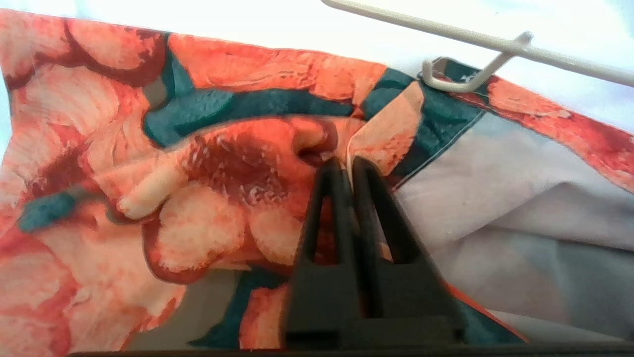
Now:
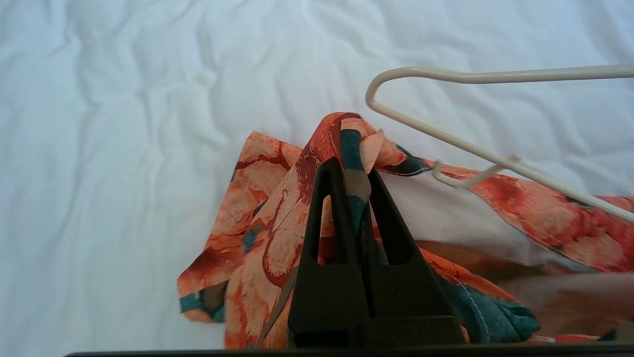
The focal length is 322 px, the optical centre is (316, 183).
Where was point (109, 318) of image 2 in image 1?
out of view
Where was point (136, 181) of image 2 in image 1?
out of view
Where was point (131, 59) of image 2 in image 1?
out of view
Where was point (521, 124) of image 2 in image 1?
out of view
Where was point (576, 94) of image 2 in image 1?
out of view
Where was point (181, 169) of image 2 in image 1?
out of view
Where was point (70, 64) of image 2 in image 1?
out of view
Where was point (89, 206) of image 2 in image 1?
out of view
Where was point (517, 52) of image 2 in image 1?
out of view
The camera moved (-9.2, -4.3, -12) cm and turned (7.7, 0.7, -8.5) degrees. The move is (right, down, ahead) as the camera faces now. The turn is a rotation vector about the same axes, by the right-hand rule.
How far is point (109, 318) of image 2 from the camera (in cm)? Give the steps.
Same point in image 1: out of view, so can't triangulate
Estimated depth: about 25.7 cm
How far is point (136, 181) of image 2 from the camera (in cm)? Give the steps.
Same point in image 1: out of view, so can't triangulate
Estimated depth: about 28.8 cm
